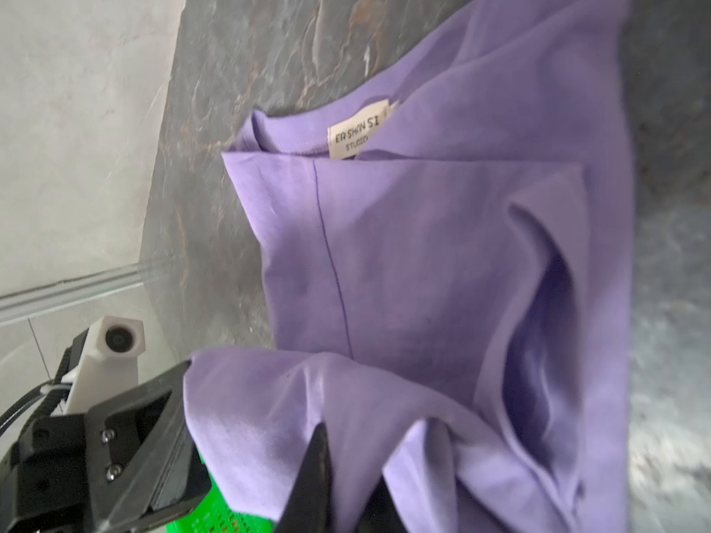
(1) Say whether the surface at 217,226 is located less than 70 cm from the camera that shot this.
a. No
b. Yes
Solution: b
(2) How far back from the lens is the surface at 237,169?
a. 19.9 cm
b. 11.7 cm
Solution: a
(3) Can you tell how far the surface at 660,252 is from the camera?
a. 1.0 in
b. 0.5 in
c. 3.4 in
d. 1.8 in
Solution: c
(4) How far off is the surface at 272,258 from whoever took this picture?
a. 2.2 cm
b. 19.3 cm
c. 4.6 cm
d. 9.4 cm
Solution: b
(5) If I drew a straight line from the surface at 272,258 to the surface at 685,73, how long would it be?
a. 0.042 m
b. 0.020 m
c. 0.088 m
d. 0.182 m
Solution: d
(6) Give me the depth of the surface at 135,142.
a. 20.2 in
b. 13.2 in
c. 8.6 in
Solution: b
